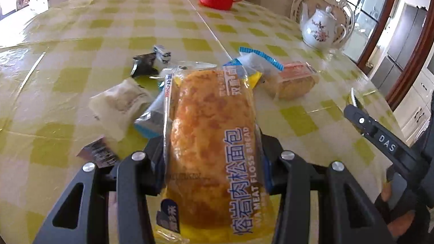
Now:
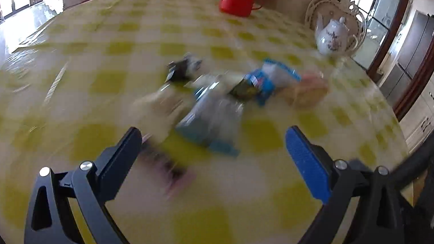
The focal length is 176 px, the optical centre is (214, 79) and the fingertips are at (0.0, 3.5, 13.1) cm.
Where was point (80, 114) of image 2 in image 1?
[42, 113]
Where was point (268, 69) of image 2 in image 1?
[244, 58]
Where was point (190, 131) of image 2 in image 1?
[148, 127]
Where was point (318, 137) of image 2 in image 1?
[306, 133]
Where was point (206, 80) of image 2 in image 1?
[171, 72]
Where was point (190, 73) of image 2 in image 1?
[156, 66]
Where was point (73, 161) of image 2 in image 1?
[32, 163]
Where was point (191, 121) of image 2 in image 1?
[150, 116]
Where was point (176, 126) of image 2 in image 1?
[135, 121]
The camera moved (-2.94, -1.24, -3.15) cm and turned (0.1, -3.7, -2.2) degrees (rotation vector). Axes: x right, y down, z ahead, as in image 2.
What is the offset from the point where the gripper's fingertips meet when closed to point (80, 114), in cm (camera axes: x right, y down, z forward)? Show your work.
Same point in image 1: (42, 113)
Lens distortion: too large to triangulate
Estimated depth ≈ 18.1 cm
Right of the camera ≈ -17.9 cm
Down from the camera ≈ 4.7 cm
Offset = (right, down, depth) − fingertips = (-17.9, 4.7, 18.1) − (0.0, 3.5, 13.1) = (-17.9, 1.2, 5.0) cm
Between the fingers? no
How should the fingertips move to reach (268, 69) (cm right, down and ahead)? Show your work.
Same point in image 1: (244, 58)
Lens distortion: too large to triangulate
Estimated depth ≈ 29.3 cm
Right of the camera ≈ 9.4 cm
Down from the camera ≈ -1.7 cm
Offset = (right, down, depth) − fingertips = (9.4, -1.7, 29.3) − (0.0, 3.5, 13.1) = (9.4, -5.2, 16.2) cm
Between the fingers? no
